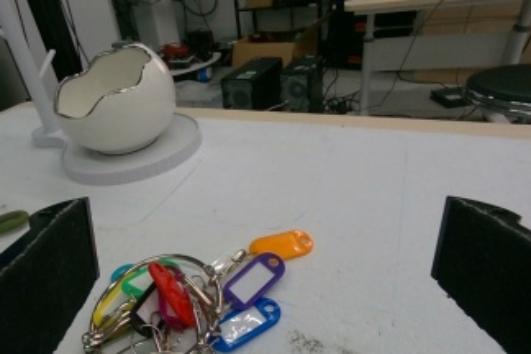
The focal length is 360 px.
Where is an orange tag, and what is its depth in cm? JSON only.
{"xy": [290, 243], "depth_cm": 25.6}
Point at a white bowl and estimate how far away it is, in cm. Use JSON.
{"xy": [117, 99], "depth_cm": 33.9}
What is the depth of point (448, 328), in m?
0.193
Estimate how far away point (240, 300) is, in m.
0.217
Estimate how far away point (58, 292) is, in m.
0.074
